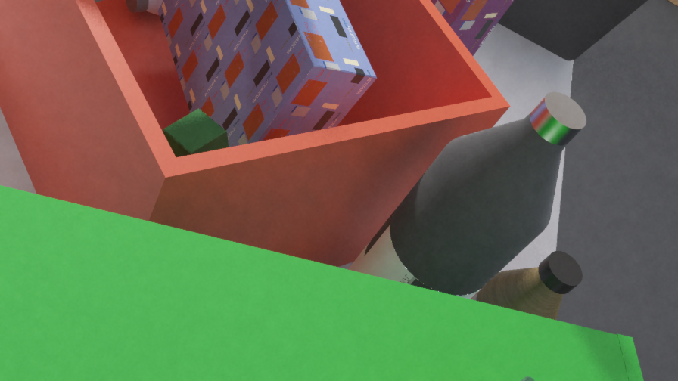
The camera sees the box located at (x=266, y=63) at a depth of 59 centimetres.
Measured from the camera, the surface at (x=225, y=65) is 64 centimetres away.
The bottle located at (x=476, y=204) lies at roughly 49 centimetres from the camera.
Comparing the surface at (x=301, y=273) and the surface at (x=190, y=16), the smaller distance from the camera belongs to the surface at (x=301, y=273).
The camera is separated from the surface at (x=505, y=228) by 49 centimetres.
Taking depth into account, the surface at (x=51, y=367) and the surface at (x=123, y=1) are 59 centimetres apart.
